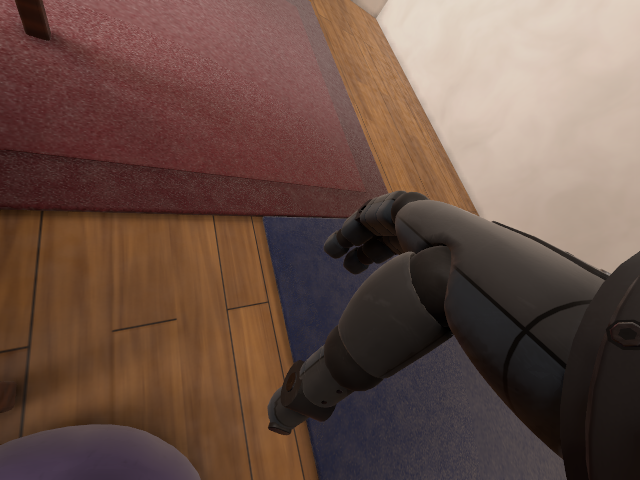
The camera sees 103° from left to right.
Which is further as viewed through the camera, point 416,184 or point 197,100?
point 416,184

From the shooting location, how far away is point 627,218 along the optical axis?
146.6 centimetres

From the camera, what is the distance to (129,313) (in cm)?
61.7

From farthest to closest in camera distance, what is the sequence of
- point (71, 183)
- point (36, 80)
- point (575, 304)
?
1. point (36, 80)
2. point (71, 183)
3. point (575, 304)

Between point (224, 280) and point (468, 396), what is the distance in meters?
1.138

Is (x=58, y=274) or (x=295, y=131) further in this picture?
(x=295, y=131)

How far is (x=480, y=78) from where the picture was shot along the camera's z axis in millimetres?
2059

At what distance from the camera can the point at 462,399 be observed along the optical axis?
1.072 meters

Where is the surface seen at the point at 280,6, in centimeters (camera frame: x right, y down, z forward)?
(-26.1, -154.0, 166.8)

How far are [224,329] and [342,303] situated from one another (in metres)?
0.422

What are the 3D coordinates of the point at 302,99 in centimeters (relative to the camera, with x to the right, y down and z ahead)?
(-9.4, -75.1, 135.1)

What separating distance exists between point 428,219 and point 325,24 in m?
2.608

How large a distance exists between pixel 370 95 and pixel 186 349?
6.635 ft

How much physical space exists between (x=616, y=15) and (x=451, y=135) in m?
1.032

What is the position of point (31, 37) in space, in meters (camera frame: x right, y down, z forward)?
(-0.835, -0.586, 0.732)

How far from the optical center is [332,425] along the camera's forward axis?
2.430 feet

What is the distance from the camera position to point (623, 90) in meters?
1.465

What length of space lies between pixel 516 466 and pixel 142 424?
4.752ft

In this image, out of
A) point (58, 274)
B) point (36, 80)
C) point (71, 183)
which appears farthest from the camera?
point (36, 80)

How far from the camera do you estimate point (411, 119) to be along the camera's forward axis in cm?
218.6

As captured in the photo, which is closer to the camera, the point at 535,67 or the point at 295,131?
the point at 295,131

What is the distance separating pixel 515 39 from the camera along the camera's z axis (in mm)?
1866

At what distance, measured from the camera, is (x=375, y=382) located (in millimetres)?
82
